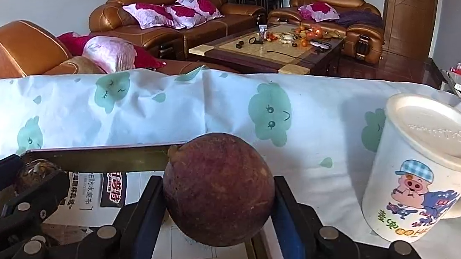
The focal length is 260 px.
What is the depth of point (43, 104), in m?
0.274
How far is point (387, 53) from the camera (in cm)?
336.4
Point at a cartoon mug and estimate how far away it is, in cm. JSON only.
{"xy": [429, 174], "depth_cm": 11.7}
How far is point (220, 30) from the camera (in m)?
2.647
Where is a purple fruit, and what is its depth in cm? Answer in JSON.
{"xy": [218, 183], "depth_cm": 9.1}
